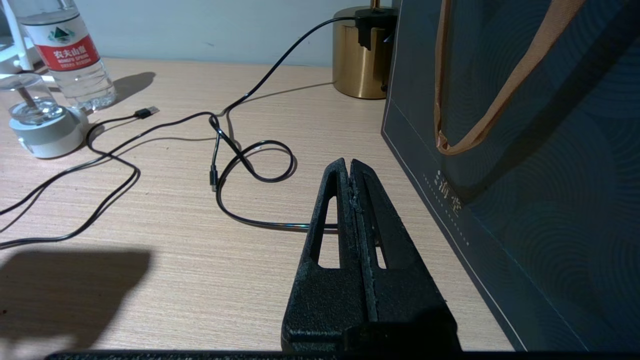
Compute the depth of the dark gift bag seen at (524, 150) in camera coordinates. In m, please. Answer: About 0.179 metres
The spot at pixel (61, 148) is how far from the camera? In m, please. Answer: About 0.377 metres
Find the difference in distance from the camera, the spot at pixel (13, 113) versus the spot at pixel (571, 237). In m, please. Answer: About 0.193 metres
